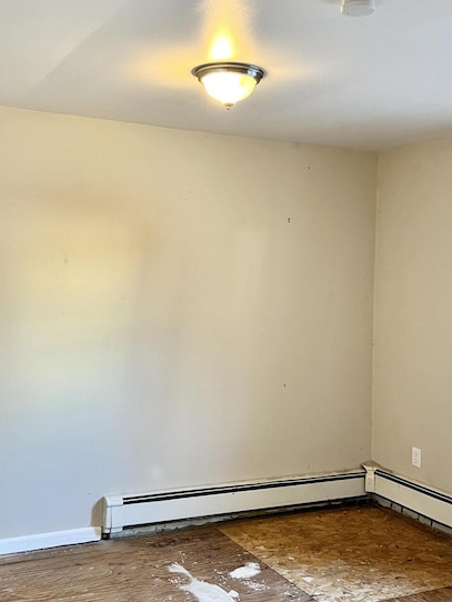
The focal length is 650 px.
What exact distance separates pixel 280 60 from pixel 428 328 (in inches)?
81.1

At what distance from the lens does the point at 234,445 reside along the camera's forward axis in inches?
151

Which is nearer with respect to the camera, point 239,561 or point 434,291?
point 239,561

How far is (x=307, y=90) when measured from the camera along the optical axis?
111 inches

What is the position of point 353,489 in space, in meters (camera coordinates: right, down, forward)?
(0.79, 1.17, 4.18)

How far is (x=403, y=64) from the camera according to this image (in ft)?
8.09

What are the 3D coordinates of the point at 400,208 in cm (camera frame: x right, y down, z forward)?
(107, -57, 408)

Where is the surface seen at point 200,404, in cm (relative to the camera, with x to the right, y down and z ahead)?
(-15, 59, 373)

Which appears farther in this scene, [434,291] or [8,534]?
[434,291]

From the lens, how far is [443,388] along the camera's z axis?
379cm

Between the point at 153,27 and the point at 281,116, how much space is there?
52.1 inches

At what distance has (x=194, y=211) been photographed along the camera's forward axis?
367 cm

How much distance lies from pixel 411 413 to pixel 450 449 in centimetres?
34

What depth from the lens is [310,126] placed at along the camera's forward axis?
352 cm

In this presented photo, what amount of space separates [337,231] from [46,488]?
2.28 meters

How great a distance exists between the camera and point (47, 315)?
3305 millimetres

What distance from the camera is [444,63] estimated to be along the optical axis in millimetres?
2459

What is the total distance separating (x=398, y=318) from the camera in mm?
4107

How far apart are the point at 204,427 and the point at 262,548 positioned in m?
0.71

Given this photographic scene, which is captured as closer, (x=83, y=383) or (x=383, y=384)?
(x=83, y=383)

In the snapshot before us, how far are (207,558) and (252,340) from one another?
1.23m
